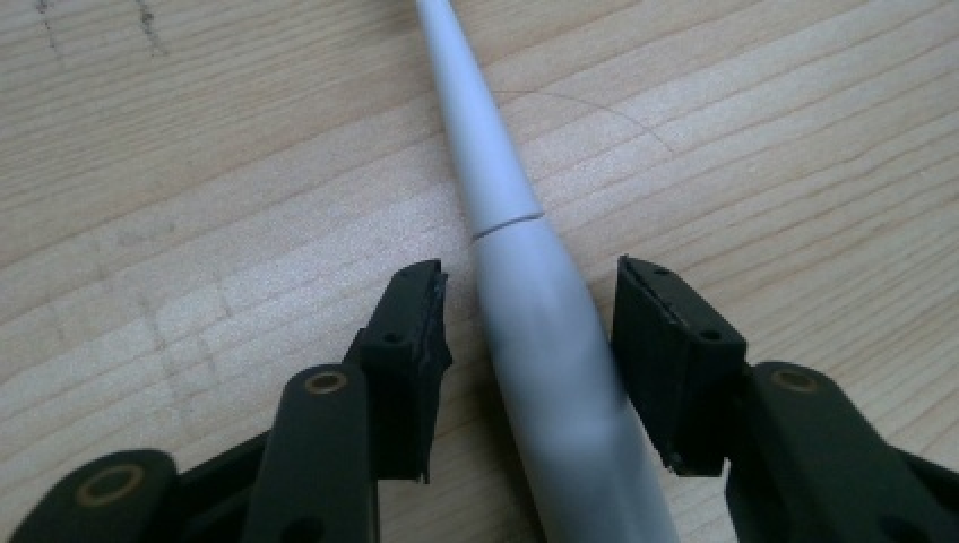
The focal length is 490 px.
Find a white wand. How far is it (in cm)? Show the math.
Pixel: (532, 329)
Edges: (477, 294), (573, 262)
Apparent size = √((573 - 477)² + (294 - 262)²) = 101 px
True size ≈ 2.0 cm
Distance from the camera = focal length · true size / apparent size = 490 · 2.0 / 101 = 9.7 cm
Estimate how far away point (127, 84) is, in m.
0.112
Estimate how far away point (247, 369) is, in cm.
10.8
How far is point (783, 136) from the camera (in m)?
0.119
